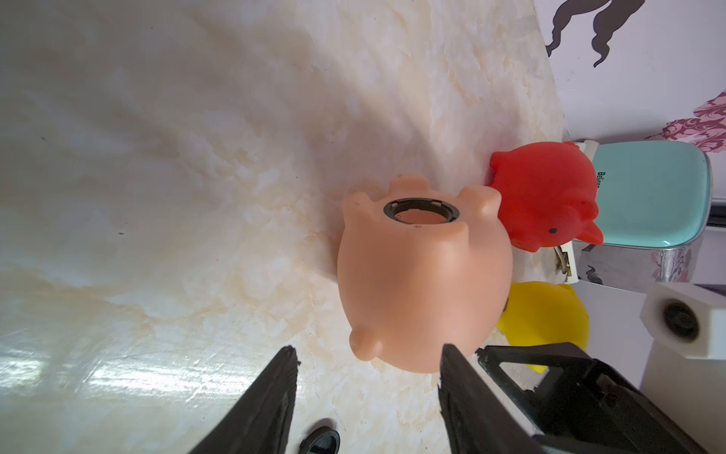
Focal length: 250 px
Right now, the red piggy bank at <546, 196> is 25.5 centimetres from the gripper tips.
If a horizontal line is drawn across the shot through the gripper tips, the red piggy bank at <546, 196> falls above it.
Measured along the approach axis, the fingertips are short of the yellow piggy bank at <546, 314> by 19.0 centimetres.
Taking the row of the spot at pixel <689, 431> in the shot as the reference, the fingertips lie above it.
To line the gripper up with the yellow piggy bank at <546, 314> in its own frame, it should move 24.4 centimetres to the right and 17.8 centimetres down.
